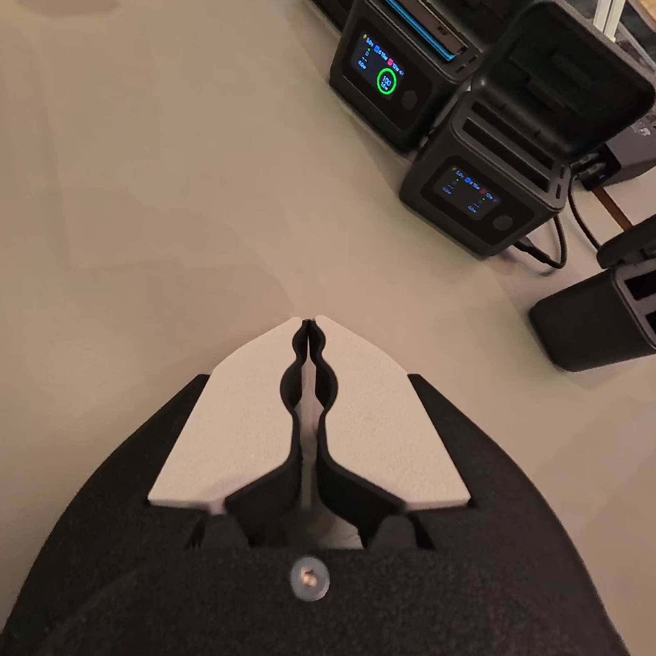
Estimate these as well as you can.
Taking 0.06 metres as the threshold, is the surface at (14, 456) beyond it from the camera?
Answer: yes
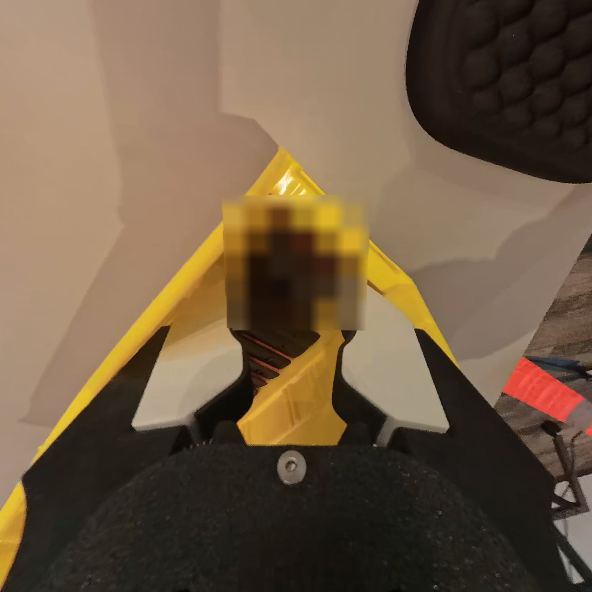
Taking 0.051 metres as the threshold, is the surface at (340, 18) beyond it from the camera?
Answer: yes
